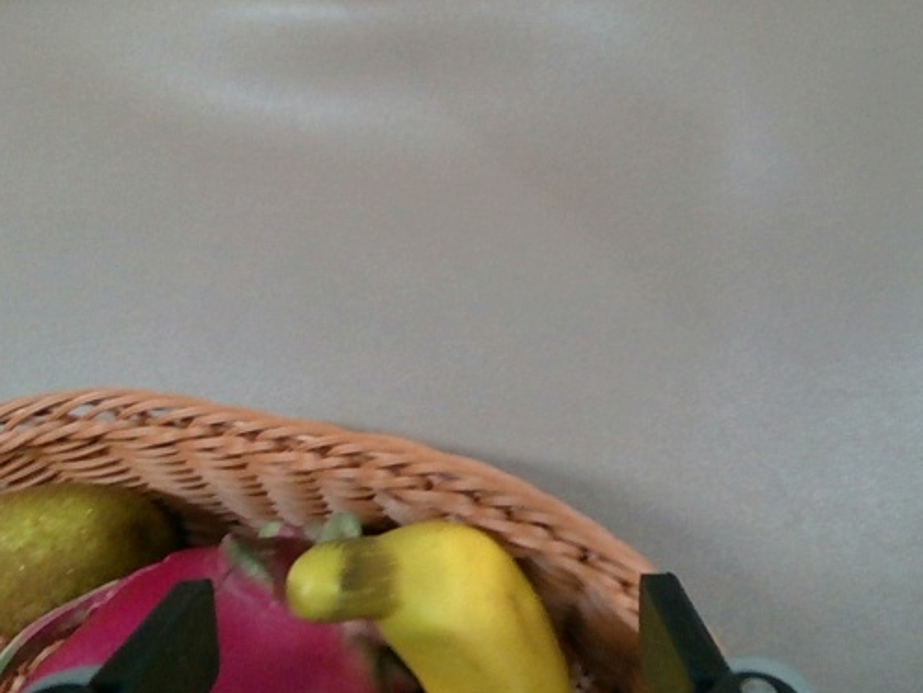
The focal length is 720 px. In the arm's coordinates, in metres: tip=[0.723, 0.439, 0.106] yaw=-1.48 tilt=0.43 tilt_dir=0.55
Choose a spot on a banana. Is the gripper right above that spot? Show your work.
Banana: pixel (448, 597)
Where the gripper would land: (450, 584)
Offset right in the image ≈ 0.000 m
Offset up in the image ≈ -0.003 m
Image right, in the arm's axes = (cos(yaw), sin(yaw)) = (cos(-1.48), sin(-1.48)) = (0.091, -0.996)
Image up, in the arm's axes = (-sin(yaw), cos(yaw)) = (0.996, 0.091)
Move = offset right * image right + offset up * image up = 0.000 * (0.091, -0.996) + (-0.003) * (0.996, 0.091) = (-0.003, 0.000) m
Target = tip + move = (0.723, 0.439) + (-0.003, 0.000) = (0.720, 0.439) m
Length of the move = sqrt((-0.003)^2 + 0.000^2) = 0.003 m
Lined up (within 0.02 m)? 0.003 < 0.02, so yes
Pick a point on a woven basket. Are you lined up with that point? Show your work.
Woven basket: pixel (231, 467)
Where the gripper would land: (450, 584)
Offset right in the image ≈ -0.082 m
Offset up in the image ≈ 0.035 m
Image right, in the arm's axes = (cos(yaw), sin(yaw)) = (cos(-1.48), sin(-1.48)) = (0.091, -0.996)
Image up, in the arm's axes = (-sin(yaw), cos(yaw)) = (0.996, 0.091)
Move = offset right * image right + offset up * image up = -0.082 * (0.091, -0.996) + 0.035 * (0.996, 0.091) = (0.027, 0.085) m
Target = tip + move = (0.723, 0.439) + (0.027, 0.085) = (0.750, 0.524) m
Length of the move = sqrt(0.027^2 + 0.085^2) = 0.089 m
Lined up (within 0.02 m)? 0.089 >= 0.02, so no
